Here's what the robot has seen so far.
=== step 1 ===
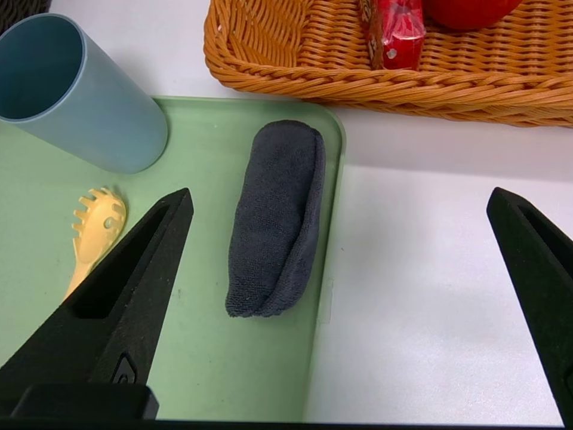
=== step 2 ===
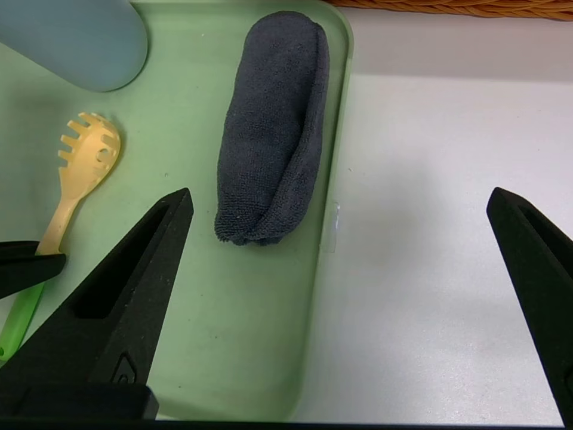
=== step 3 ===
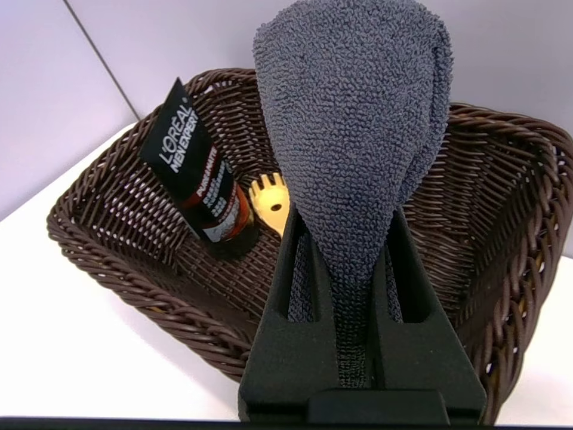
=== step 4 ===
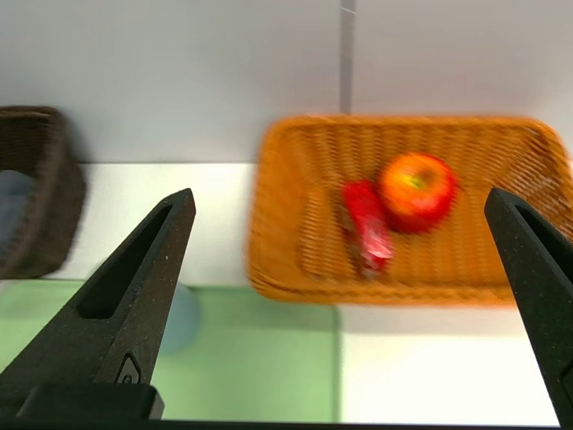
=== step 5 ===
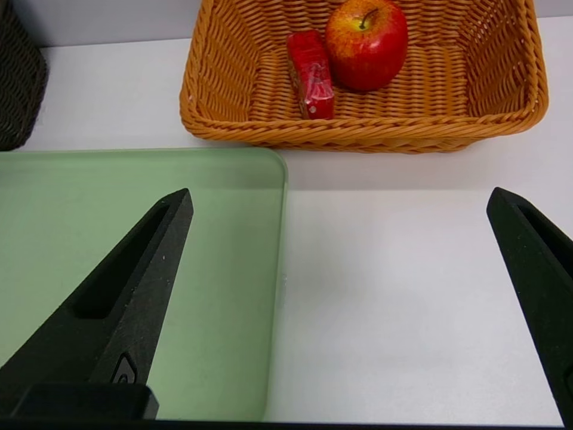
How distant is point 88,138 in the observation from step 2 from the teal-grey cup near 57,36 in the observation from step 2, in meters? 0.07 m
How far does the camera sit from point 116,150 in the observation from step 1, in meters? 0.28 m
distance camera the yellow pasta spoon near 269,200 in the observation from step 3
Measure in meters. 0.36 m
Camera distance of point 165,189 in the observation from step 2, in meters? 0.26 m
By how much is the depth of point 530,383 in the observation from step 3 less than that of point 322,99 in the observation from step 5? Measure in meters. 0.12 m
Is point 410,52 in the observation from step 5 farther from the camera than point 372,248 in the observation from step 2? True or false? True
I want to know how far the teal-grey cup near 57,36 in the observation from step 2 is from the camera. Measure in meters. 0.22 m
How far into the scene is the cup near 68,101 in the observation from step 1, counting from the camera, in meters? 0.22 m
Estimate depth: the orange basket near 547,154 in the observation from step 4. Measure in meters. 0.36 m
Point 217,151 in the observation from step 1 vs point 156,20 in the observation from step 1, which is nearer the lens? Point 217,151 in the observation from step 1
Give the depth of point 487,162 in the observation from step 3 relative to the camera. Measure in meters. 0.24 m
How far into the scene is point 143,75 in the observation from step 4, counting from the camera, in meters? 0.39 m
